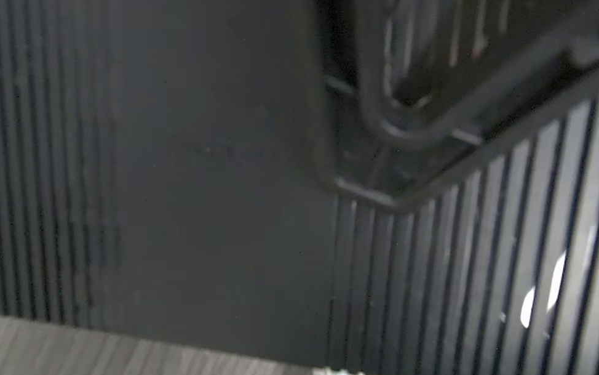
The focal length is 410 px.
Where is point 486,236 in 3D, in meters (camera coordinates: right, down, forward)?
(0.028, 0.007, 0.058)

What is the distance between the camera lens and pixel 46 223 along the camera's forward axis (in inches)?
3.36

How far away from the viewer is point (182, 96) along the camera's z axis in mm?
75

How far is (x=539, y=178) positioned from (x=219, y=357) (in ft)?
0.27

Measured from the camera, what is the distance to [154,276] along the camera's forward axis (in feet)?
0.27

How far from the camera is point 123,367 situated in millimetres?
107

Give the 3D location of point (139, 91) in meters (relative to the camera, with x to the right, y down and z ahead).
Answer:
(-0.027, -0.015, 0.077)

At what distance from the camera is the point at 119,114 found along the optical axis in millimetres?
79

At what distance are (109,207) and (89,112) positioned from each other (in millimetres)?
16

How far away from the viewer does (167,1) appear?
72 mm

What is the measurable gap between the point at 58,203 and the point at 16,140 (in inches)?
0.51

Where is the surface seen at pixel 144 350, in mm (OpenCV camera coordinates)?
(-39, 39, 106)

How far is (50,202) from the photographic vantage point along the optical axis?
0.09 m

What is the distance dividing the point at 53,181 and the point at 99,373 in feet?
0.17

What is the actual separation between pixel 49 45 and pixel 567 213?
9.0cm

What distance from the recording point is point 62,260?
86 millimetres

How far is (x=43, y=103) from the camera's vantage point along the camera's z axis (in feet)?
0.27
